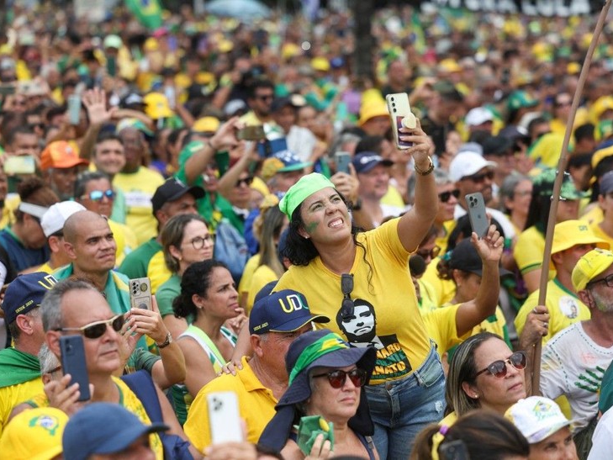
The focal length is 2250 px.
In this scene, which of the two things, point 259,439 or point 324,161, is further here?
point 324,161

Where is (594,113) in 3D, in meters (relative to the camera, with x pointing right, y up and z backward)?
(3.78, 1.52, -29.42)

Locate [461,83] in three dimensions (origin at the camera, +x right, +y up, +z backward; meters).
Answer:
(2.52, 2.38, -36.58)

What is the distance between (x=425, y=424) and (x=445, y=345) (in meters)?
1.67

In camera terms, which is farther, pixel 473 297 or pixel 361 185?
pixel 361 185

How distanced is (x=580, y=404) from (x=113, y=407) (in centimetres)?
546

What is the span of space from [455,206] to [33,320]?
767 centimetres

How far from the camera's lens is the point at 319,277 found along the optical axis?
10195 mm

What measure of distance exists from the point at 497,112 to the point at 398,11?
43639mm

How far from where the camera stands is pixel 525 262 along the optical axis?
14.7 m

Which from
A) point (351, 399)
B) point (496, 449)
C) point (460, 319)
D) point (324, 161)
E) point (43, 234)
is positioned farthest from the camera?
point (324, 161)

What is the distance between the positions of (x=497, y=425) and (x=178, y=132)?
49.2ft

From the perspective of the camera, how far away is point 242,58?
113 feet

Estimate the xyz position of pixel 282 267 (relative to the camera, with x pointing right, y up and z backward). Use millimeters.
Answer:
(-149, -231, -13704)

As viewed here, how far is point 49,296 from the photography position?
330 inches

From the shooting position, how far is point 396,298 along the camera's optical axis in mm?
10014

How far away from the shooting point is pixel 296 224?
1029 cm

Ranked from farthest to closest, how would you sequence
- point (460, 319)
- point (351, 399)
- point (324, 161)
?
1. point (324, 161)
2. point (460, 319)
3. point (351, 399)

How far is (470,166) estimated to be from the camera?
17.6 metres

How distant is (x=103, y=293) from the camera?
1182cm

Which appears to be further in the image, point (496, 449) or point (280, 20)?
point (280, 20)

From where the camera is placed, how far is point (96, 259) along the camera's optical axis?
11.9 meters

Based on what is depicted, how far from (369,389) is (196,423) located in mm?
1112
